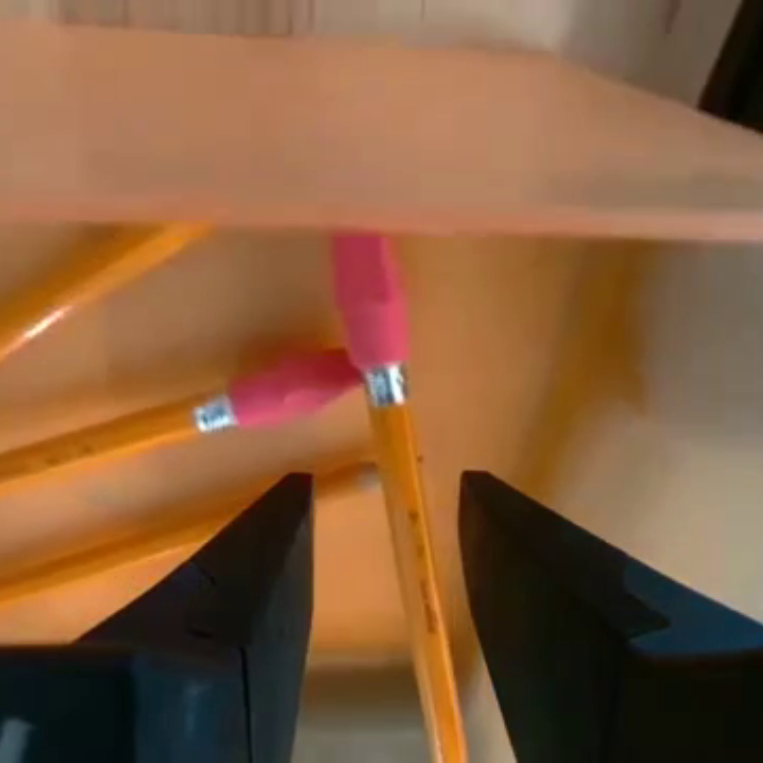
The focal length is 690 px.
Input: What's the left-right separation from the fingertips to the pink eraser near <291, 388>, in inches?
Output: left: 0.7in
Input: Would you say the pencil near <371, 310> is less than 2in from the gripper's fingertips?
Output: yes
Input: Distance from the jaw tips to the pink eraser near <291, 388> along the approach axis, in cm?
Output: ~2.3cm
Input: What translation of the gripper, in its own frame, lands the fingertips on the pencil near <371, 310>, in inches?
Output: left: 0.2in, up: 1.1in and forward: 0.6in
